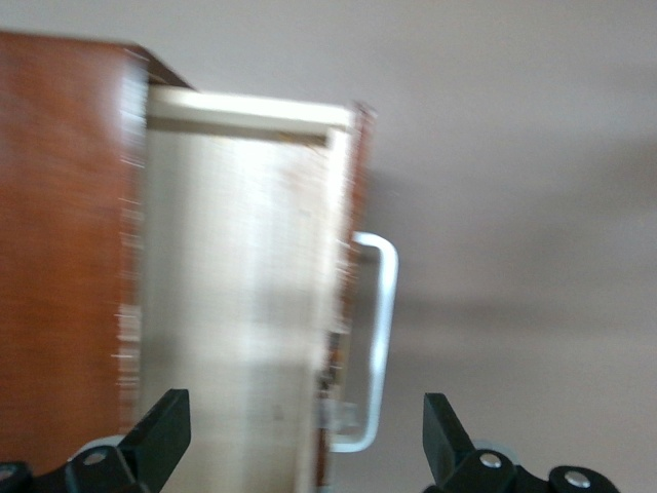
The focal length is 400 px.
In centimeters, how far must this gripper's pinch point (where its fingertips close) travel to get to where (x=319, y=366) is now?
12.0

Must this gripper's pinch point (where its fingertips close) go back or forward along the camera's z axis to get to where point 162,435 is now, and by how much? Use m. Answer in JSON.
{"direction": "back", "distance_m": 0.037}

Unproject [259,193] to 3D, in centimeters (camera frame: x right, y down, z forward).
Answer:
(-5.5, -4.3, 30.1)

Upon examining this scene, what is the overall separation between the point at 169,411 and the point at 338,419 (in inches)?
6.30

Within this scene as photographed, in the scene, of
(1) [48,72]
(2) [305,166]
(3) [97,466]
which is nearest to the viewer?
(3) [97,466]

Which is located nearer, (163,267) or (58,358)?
(58,358)

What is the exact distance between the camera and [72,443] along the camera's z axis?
236 millimetres

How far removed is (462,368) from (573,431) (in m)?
0.159

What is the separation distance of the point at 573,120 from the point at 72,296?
485 mm

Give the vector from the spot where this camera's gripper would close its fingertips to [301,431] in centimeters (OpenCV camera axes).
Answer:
(-1.4, 8.2, 15.3)

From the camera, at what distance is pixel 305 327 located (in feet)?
1.042

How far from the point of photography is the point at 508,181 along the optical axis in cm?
43.2

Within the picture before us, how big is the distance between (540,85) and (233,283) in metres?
0.378

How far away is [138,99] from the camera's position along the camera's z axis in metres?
0.214

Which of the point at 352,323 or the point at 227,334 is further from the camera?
the point at 352,323

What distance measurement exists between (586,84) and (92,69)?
460 mm

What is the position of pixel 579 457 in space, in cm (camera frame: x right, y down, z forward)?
(29.7, 24.7, 47.2)

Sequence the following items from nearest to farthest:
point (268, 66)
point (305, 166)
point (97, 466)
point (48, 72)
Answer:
point (97, 466)
point (48, 72)
point (305, 166)
point (268, 66)

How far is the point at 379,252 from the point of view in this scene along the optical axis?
17.25 inches

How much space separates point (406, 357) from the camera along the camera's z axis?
0.454 m

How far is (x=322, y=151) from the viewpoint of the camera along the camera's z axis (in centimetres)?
30.0

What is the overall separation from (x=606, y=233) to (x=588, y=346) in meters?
0.131

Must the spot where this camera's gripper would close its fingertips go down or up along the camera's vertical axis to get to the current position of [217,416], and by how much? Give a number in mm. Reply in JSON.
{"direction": "down", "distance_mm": 72}

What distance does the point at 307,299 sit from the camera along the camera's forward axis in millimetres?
315

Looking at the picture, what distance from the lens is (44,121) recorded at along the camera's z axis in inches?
8.41

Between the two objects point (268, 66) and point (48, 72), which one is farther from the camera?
point (268, 66)

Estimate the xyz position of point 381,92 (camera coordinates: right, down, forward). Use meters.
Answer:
(0.052, -0.167, 0.419)
